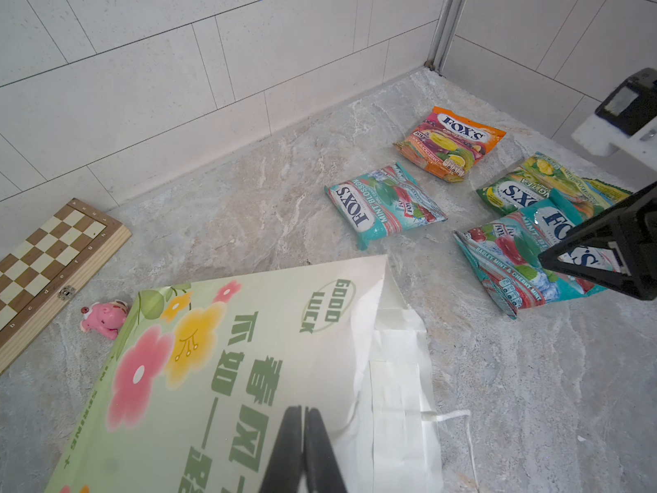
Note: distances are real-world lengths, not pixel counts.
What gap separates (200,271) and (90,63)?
30.0 centimetres

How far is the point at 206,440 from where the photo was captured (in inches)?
4.71

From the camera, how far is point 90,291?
1.211 ft

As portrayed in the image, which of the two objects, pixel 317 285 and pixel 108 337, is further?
pixel 108 337

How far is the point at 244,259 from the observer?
0.41 meters

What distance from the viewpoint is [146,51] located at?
383 mm

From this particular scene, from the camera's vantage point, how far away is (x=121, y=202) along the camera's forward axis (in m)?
0.48

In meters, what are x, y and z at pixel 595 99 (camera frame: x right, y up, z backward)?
(0.471, 0.243, -0.567)

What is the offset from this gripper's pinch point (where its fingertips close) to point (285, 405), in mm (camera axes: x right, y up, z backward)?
(-6, -5, -18)

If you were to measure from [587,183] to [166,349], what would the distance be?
620 mm

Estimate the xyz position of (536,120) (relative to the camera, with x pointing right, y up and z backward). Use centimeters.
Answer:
(43.0, 24.5, -64.8)

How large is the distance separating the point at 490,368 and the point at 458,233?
170 millimetres

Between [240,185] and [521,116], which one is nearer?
[240,185]

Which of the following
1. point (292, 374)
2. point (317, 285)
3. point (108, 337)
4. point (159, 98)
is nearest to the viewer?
point (292, 374)

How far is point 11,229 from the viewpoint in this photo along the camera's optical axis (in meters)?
0.40

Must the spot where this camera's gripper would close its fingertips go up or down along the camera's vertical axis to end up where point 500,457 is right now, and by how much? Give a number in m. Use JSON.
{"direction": "down", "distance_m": 0.148}

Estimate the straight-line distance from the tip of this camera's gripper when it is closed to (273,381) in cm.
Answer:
3.2

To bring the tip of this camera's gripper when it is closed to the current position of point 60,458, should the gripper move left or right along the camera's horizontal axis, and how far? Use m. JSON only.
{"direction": "left", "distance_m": 0.289}

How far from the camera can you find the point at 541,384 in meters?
0.34

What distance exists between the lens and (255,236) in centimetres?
43.3

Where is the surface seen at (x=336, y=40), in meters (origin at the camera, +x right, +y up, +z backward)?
(0.010, 0.374, -0.564)

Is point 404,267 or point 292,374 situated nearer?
point 292,374

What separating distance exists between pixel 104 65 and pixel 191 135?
5.94 inches

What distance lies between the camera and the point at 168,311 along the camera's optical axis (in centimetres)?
21.8

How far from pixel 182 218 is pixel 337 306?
417 mm

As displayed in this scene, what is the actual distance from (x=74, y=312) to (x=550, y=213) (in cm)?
68.0

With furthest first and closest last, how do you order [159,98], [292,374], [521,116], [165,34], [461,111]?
[521,116] → [461,111] → [159,98] → [165,34] → [292,374]
